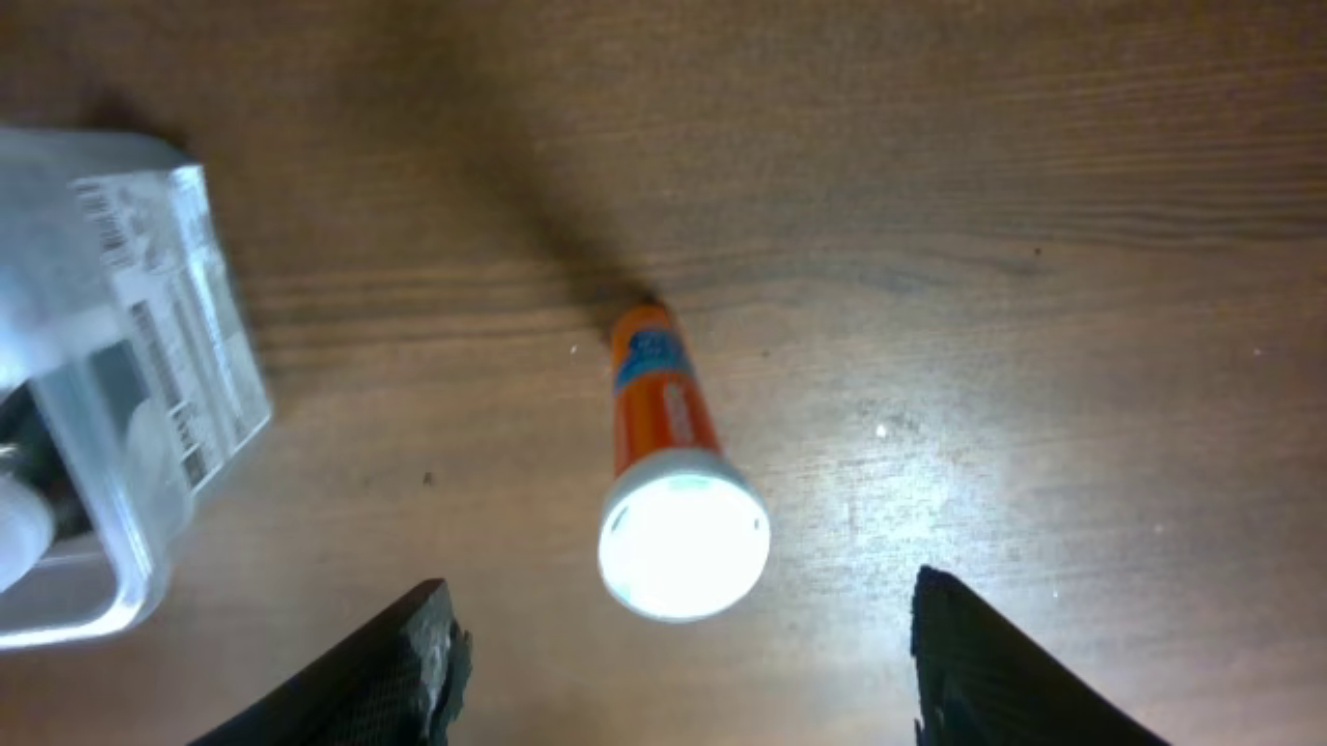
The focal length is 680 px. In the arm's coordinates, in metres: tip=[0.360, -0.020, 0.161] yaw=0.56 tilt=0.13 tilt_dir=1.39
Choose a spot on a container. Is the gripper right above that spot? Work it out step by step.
Container: pixel (127, 353)
Spot straight below the gripper: (639, 480)
Error right in the image ≈ -0.130 m
Error up in the image ≈ 0.012 m
Image right, in the arm's axes = (cos(yaw), sin(yaw)) = (cos(0.56), sin(0.56)) = (0.847, 0.531)
Image up, in the arm's axes = (-sin(yaw), cos(yaw)) = (-0.531, 0.847)
Move = error right × image right + error up × image up = -0.130 × (0.847, 0.531) + 0.012 × (-0.531, 0.847) = (-0.116, -0.059) m
Goal = tip + move = (0.360, -0.020) + (-0.116, -0.059) = (0.244, -0.079) m
Distance to move = √((-0.116)² + (-0.059)²) = 0.130 m
Lined up (within 0.02 m)? 0.130 ≥ 0.02, so no
